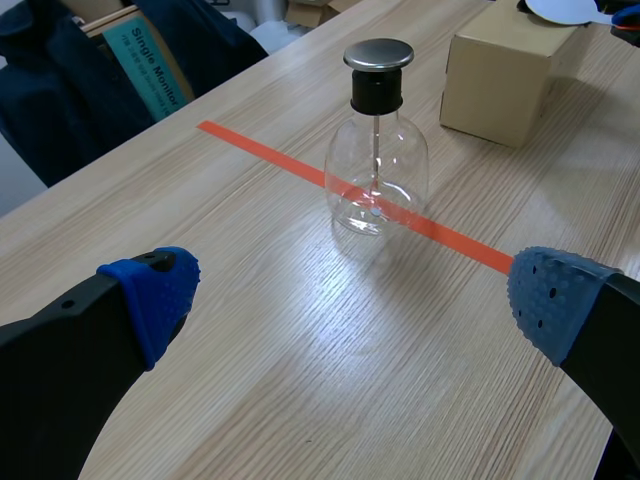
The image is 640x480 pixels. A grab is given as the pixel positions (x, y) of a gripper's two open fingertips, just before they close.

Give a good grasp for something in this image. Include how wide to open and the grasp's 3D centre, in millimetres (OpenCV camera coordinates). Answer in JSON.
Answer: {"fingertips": [[335, 85], [417, 104]], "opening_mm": 70, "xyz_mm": [38, -115, 294]}

